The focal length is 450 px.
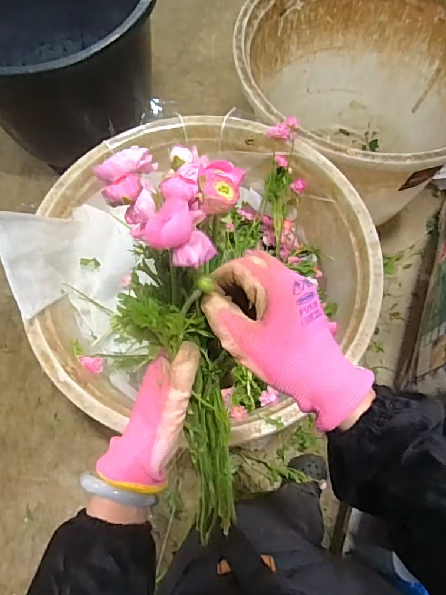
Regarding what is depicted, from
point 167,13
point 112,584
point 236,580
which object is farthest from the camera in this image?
point 167,13

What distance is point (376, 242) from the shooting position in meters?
0.954

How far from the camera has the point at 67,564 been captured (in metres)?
0.329

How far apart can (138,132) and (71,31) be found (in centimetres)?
93.3

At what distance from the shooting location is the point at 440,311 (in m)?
1.163

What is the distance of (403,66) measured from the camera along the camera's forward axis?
157.4 cm

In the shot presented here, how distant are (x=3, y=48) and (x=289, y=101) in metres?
1.056

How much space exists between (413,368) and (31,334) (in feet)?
3.204

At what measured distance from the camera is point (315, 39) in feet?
5.071

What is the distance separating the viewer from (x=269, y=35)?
54.67 inches

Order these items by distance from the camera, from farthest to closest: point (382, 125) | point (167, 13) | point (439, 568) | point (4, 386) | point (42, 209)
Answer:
point (167, 13) → point (382, 125) → point (4, 386) → point (42, 209) → point (439, 568)

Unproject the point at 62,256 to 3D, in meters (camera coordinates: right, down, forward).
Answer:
(-0.360, -0.092, 1.014)

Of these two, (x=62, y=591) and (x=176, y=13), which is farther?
(x=176, y=13)

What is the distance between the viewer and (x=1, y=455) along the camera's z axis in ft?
4.432

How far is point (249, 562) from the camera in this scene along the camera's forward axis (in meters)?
0.455

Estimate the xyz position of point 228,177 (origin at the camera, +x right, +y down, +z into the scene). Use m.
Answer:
(0.003, -0.078, 0.294)

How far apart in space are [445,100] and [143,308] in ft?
5.080

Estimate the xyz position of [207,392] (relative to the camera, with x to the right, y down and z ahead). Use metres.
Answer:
(-0.014, 0.083, 0.395)

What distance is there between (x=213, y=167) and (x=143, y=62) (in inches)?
55.94

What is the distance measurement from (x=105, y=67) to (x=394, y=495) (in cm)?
141.8

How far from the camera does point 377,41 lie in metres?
1.552

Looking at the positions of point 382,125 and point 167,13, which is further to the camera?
point 167,13
